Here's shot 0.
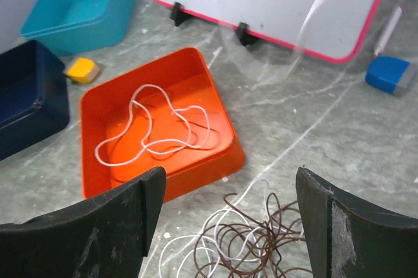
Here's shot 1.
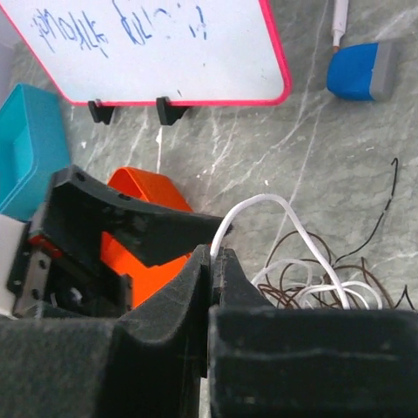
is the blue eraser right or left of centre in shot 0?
right
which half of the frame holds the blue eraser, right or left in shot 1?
right
